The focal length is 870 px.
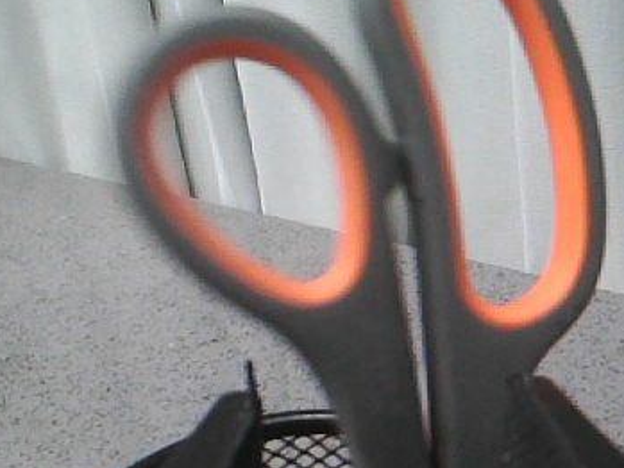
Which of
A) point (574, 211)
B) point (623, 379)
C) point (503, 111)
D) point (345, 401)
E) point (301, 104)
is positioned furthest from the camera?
point (301, 104)

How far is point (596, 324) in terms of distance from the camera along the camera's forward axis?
39.7 centimetres

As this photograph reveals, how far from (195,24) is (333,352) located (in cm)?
5.6

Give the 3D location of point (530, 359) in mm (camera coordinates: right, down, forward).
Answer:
(35, 20, 138)

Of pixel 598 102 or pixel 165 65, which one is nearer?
pixel 165 65

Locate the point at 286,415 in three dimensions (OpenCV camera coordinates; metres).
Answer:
(-0.006, 0.042, 0.205)

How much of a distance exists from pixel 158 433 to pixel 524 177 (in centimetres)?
21.3

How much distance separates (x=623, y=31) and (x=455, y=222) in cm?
27.8

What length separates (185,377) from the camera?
1.321ft

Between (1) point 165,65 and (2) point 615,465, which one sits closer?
(2) point 615,465

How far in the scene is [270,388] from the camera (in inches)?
15.13

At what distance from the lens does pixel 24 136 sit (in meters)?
0.749

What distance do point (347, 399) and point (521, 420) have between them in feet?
0.119

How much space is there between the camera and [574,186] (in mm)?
167

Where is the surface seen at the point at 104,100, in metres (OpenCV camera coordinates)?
(-0.149, -0.097, 0.649)

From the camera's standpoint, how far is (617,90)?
1.261 feet

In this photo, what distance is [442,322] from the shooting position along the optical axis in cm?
13.4

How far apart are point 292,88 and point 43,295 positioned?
183 millimetres

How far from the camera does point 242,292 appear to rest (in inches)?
5.39

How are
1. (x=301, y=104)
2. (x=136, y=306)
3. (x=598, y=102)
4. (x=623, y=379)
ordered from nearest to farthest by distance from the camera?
(x=623, y=379), (x=598, y=102), (x=136, y=306), (x=301, y=104)

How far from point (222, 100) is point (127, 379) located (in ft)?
0.713

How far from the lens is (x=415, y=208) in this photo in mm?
135

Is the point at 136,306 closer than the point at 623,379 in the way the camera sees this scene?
No
